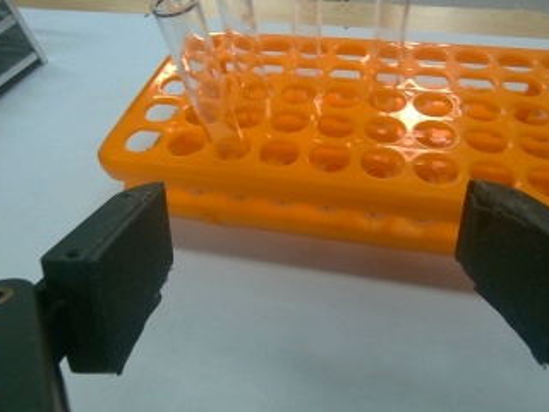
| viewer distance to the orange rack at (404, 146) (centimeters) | 16 |
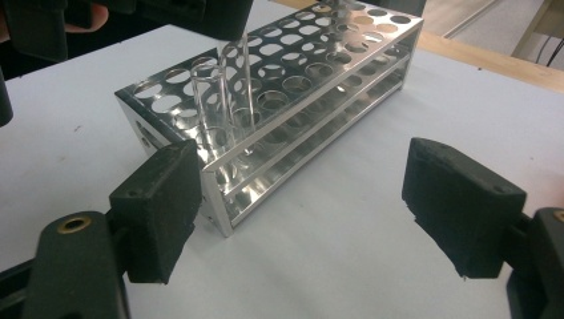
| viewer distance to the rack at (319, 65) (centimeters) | 21 |
